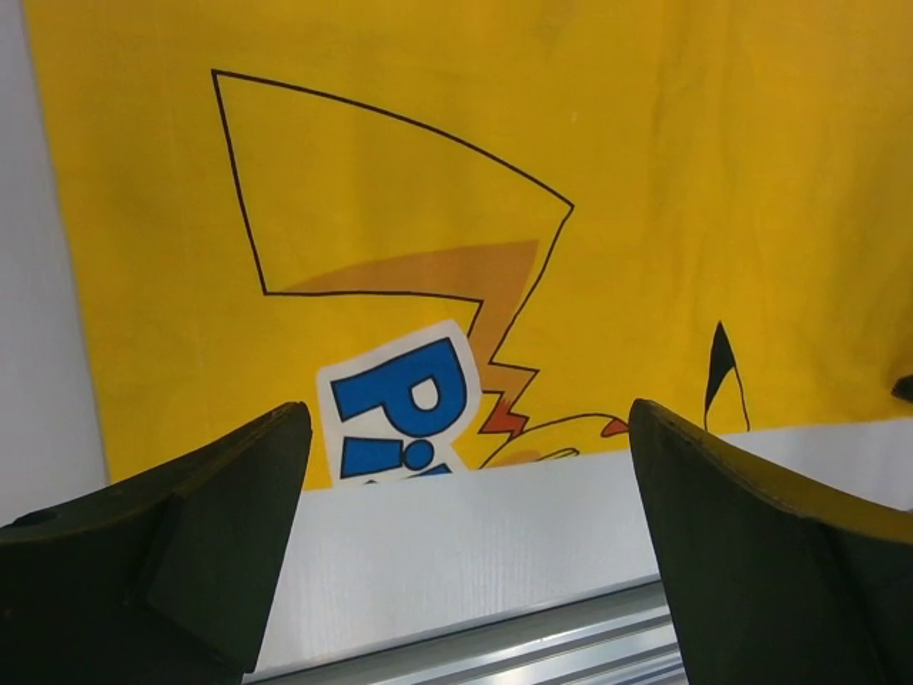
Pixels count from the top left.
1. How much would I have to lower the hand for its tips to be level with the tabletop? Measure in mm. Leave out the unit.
129
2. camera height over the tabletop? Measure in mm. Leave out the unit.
257
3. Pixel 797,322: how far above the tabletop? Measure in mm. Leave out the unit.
0
